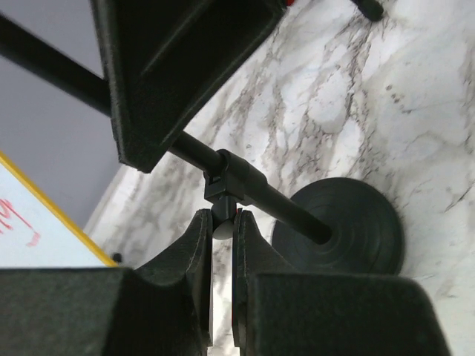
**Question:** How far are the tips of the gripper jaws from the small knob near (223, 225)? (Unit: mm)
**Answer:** 14 mm.

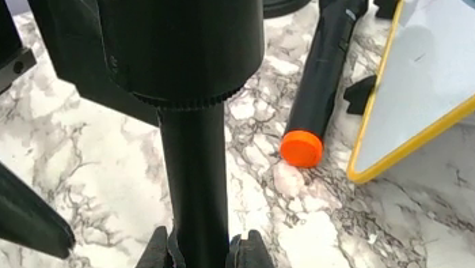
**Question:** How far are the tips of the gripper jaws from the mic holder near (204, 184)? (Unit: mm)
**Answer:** 52 mm.

